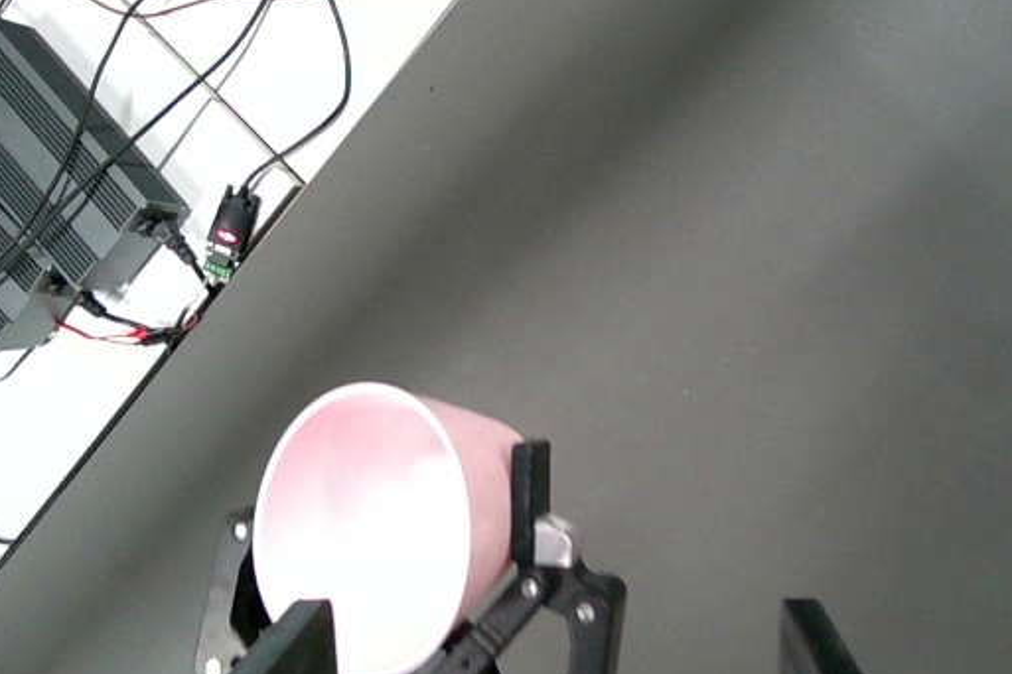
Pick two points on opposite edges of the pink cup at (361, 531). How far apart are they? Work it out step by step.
Real span ≈ 7.8 cm
Endpoints: (256, 498), (501, 575)
Apparent span = sqrt((501 - 256)^2 + (575 - 498)^2) = 257 px
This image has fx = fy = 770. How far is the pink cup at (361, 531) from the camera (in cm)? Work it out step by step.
Depth = focal length * real span / apparent span = 770 * 7.8 / 257 = 23.4 cm
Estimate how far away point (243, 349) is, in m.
0.719
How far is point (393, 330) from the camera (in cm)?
68.5
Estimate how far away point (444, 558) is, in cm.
25.7
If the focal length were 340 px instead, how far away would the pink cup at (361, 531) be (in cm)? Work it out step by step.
Depth = focal length * real span / apparent span = 340 * 7.8 / 257 = 10.3 cm
